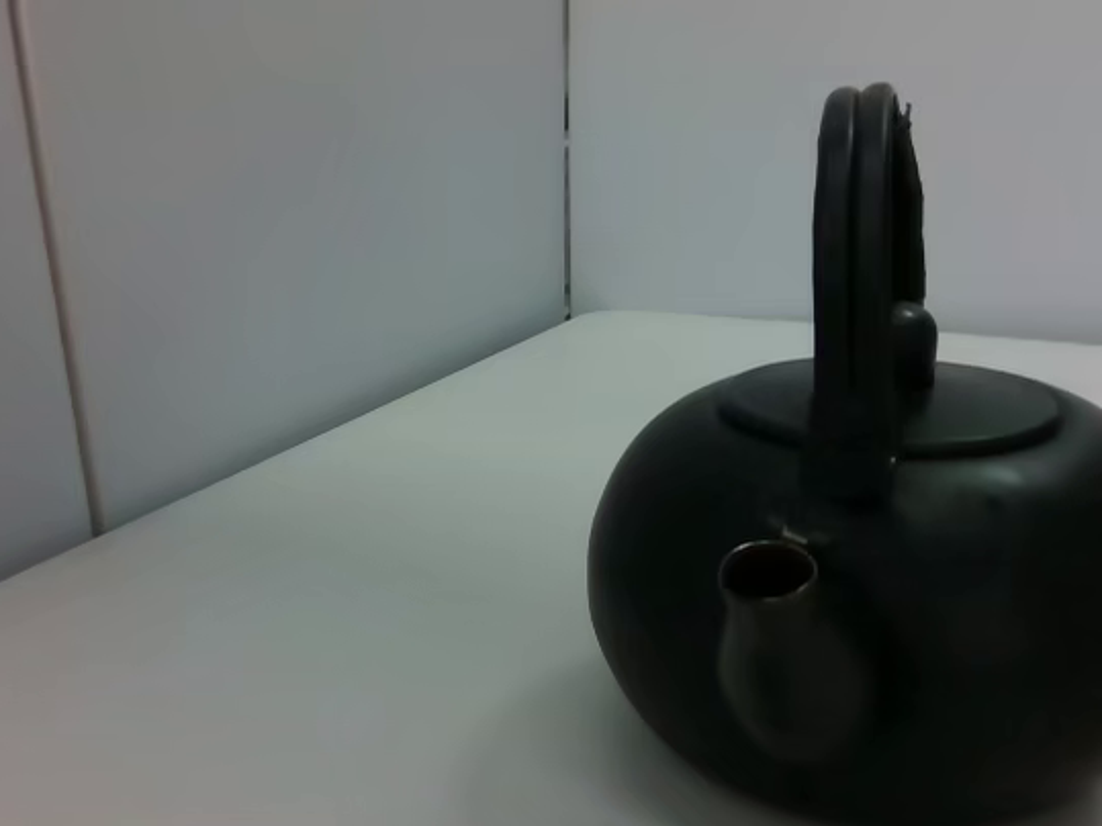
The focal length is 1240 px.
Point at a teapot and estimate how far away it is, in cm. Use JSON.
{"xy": [845, 551], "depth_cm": 24.1}
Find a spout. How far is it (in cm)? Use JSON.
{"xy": [796, 675], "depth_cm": 22.0}
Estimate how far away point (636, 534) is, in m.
0.28
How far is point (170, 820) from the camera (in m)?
0.30
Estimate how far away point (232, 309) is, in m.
0.52
